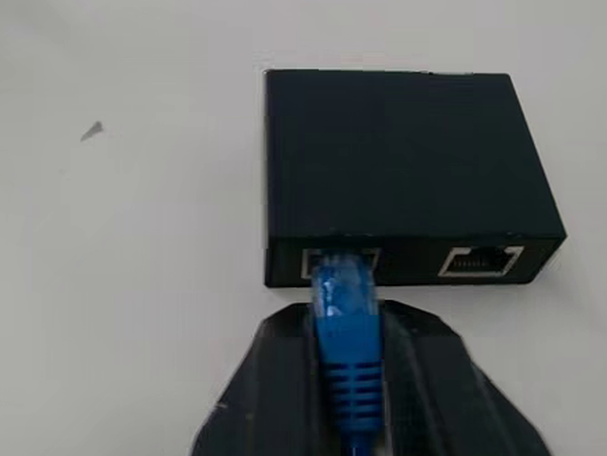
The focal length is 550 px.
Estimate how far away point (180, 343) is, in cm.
10.6
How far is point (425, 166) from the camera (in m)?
0.107
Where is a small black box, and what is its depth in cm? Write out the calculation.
Location: (400, 162)
Edge pixels: (266, 178), (545, 178)
Apparent size = 545 - 266 = 279 px
Actual size ≈ 5.6 cm
Depth = focal length × actual size / apparent size = 550 × 5.6 / 279 = 11.0 cm
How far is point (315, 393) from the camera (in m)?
0.069
